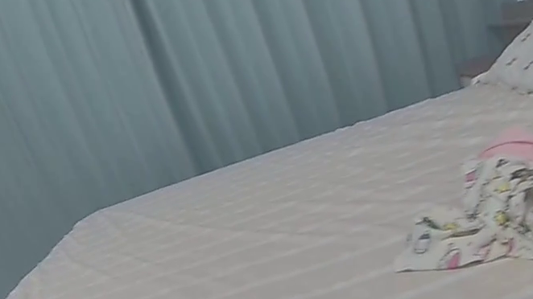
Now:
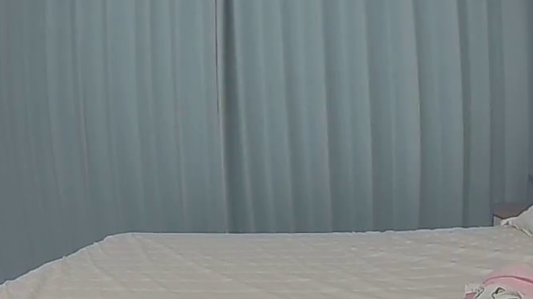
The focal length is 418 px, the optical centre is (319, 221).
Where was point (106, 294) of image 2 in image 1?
[92, 290]
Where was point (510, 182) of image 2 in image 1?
[469, 35]
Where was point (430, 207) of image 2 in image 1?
[392, 80]
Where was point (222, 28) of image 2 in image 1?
out of view
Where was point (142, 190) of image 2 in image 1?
[96, 162]
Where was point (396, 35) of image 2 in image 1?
out of view
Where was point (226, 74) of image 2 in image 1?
[138, 12]
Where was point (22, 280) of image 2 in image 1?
out of view
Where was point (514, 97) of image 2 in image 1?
out of view
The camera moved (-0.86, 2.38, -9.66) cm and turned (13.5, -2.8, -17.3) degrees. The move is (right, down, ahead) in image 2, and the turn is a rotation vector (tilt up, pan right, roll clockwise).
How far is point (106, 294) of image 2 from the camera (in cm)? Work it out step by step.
In image 1: (92, 290)
Lens distortion: too large to triangulate
Depth by eye ≈ 97.6 cm
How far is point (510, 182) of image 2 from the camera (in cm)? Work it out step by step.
In image 1: (469, 35)
Lens distortion: too large to triangulate
Depth by eye ≈ 190.6 cm
